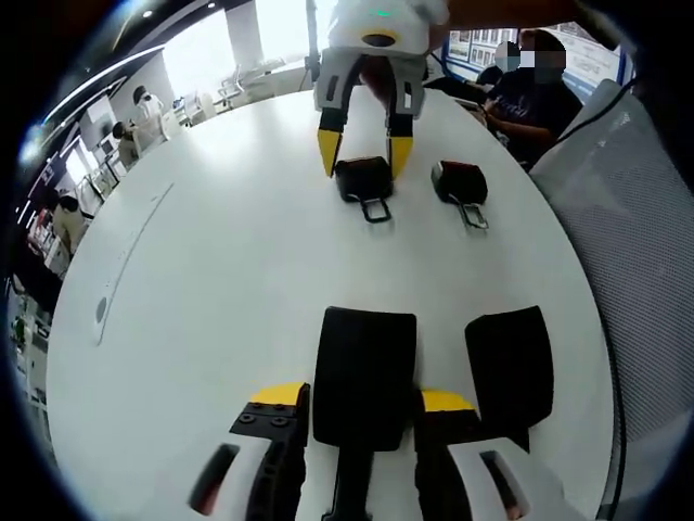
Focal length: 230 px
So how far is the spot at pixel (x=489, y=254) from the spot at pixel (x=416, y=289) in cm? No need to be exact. 7 cm
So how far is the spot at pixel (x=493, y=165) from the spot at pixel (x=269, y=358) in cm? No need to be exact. 33 cm
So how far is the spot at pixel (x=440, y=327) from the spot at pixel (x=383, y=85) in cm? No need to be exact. 23 cm
